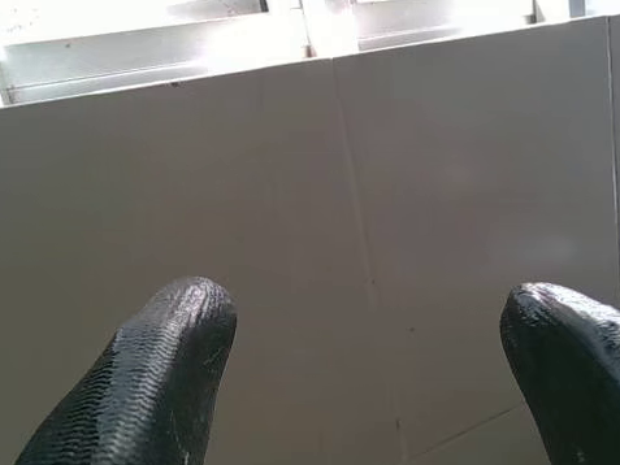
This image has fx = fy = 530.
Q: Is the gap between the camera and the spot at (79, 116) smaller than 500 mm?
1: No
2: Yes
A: 2
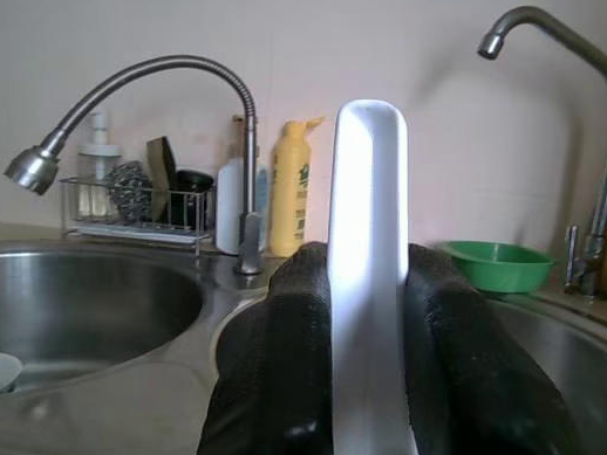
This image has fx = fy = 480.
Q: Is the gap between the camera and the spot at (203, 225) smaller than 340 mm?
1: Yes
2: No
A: 2
